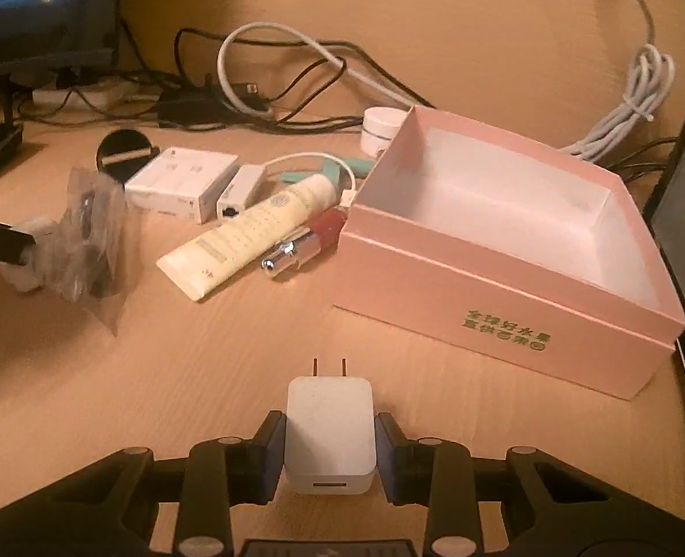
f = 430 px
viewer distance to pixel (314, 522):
15.1 cm
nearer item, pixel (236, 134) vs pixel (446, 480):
pixel (446, 480)
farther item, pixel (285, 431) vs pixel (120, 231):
pixel (120, 231)
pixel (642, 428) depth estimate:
20.4 cm
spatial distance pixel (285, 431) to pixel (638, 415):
22.6 cm
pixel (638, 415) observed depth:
21.1 cm
